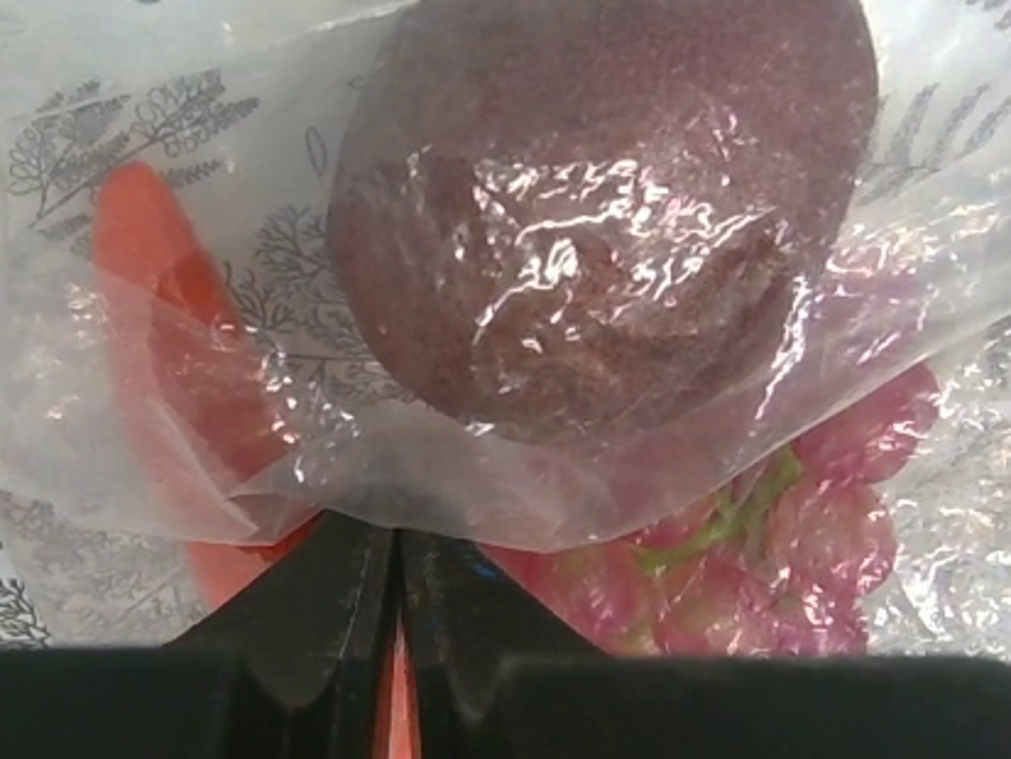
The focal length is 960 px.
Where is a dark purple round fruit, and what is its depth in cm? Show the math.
Location: (603, 153)
Edges: (339, 274), (877, 101)
Size in the image = sqrt((877 - 339)**2 + (274 - 101)**2) = 565 px
True size ~ 6.2 cm
Depth = focal length * true size / size in the image = 960 * 6.2 / 565 = 10.5 cm
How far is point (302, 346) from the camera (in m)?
0.15
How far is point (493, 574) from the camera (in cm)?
9.8
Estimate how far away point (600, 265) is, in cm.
10.2
